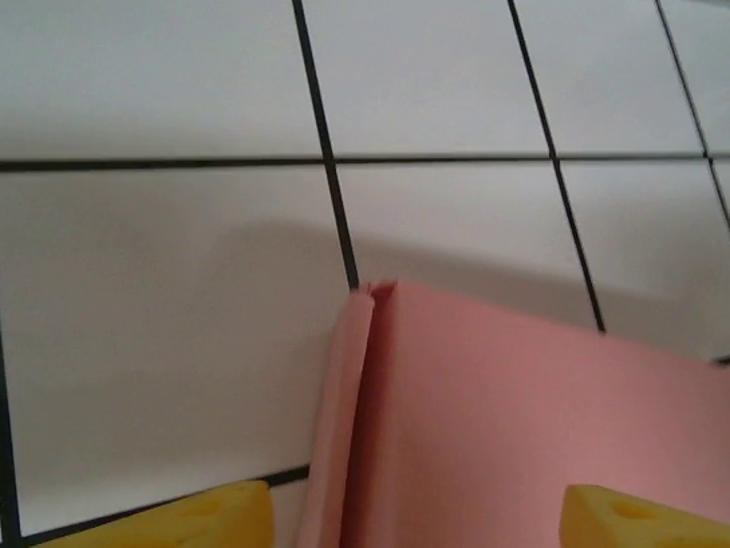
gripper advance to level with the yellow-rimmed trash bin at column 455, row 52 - Not in this picture
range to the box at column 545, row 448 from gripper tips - 2.2 inches
